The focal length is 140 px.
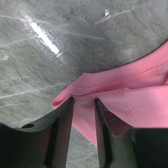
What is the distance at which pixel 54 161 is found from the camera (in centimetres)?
7.4

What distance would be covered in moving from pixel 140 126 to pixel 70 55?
119 mm

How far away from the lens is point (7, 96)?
154mm

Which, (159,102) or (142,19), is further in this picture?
(159,102)

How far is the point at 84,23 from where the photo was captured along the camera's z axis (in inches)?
4.60

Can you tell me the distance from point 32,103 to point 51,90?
1.14 inches

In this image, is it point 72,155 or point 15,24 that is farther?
point 72,155

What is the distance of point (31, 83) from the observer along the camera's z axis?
0.478 ft

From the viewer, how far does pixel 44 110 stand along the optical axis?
16.2cm

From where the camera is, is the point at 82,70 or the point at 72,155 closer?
the point at 82,70

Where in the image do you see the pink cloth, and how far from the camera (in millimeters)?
(152,101), 148 millimeters

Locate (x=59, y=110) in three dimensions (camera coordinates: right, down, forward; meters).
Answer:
(-0.018, 0.020, 0.106)

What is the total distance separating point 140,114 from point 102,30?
0.103 metres

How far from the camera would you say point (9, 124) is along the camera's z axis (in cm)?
17.5

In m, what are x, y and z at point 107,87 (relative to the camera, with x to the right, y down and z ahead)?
(0.025, 0.004, 0.143)

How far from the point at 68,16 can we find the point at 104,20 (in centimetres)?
3.0

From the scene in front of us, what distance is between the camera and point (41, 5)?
11.1cm

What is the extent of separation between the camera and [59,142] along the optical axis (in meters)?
0.082
